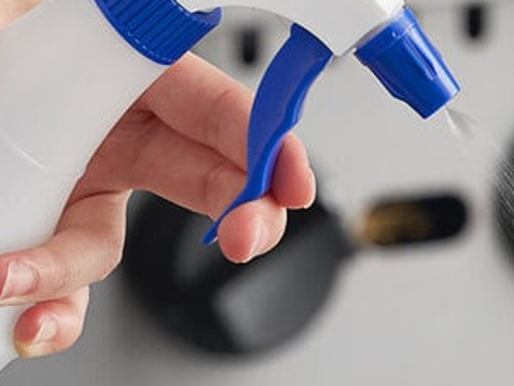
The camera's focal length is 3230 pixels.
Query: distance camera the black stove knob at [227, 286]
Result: It's 1169 mm away.
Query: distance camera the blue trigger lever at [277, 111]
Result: It's 823 mm away.
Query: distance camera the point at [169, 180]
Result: It's 959 mm away.
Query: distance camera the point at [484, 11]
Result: It's 1205 mm away.
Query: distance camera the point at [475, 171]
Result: It's 1239 mm away.
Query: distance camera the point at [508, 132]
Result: It's 1217 mm away.
